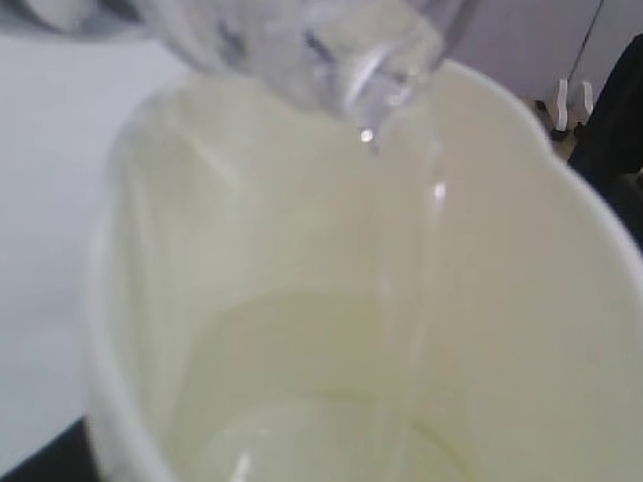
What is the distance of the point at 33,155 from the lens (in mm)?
305

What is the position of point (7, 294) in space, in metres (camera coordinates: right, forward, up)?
(-0.113, 0.241, -0.019)

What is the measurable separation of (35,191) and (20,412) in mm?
113

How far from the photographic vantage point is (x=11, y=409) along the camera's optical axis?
0.21 metres

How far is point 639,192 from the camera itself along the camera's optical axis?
0.33 metres

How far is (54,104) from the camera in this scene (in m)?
0.34

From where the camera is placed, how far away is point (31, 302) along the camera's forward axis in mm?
241

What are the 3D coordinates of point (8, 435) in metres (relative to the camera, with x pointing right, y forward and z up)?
(-0.092, 0.200, -0.057)

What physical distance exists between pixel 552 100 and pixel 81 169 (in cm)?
205.9

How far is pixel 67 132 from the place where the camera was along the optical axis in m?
0.33

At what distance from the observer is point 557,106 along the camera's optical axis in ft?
6.99

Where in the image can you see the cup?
(558, 356)

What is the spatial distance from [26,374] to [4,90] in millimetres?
188

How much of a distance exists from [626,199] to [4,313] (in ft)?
0.93

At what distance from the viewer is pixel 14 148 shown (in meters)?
0.31
